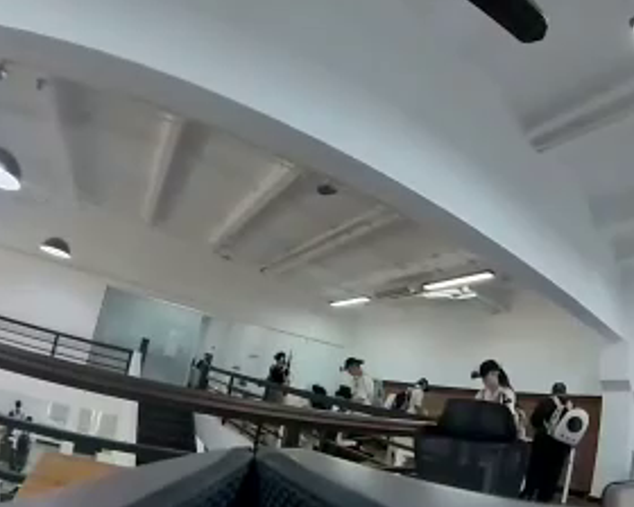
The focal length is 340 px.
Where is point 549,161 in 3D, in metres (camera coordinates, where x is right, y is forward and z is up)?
(2.305, 3.151, 0.920)

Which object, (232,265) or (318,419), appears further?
(232,265)

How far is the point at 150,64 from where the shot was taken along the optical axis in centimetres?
119.0

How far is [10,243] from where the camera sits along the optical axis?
4319 millimetres

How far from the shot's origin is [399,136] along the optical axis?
191.9 centimetres

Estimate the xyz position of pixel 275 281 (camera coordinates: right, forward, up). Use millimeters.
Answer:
(-826, 6759, -562)

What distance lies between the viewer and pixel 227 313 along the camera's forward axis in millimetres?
6198

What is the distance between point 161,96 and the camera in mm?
1320

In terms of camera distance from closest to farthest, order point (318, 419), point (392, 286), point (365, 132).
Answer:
1. point (318, 419)
2. point (365, 132)
3. point (392, 286)

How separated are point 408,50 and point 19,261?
6236 millimetres

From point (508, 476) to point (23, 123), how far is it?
5914 millimetres

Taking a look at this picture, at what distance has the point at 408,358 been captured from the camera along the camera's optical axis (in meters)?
6.21

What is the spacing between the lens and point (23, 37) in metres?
0.95

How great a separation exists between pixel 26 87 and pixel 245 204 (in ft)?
11.25

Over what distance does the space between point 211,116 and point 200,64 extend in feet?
0.76

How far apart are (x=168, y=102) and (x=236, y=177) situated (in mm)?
3492

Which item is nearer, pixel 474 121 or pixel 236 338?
pixel 474 121

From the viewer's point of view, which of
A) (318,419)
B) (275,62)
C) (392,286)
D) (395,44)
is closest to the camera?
(318,419)

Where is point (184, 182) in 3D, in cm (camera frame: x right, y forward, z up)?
(-201.3, 498.6, 114.0)

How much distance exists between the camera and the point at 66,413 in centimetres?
424.1

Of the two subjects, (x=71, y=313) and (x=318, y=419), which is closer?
(x=318, y=419)

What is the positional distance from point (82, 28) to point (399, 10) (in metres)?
2.10

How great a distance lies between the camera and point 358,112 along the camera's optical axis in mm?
1781
